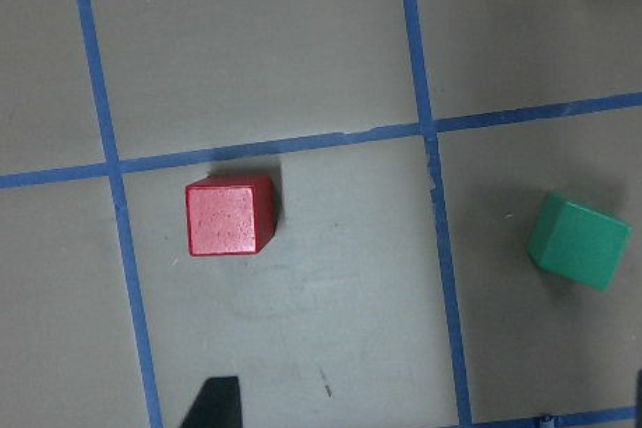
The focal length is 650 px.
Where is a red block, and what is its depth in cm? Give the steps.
Pixel: (229, 208)
Edges: (188, 217), (273, 214)
Size in the image = sqrt((273 - 188)^2 + (217 - 214)^2) = 85 px
True size ≈ 6.1 cm
Depth = focal length * true size / size in the image = 650 * 6.1 / 85 = 46.6 cm
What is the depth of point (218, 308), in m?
0.495
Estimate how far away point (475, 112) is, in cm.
47.5
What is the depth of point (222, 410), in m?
0.130
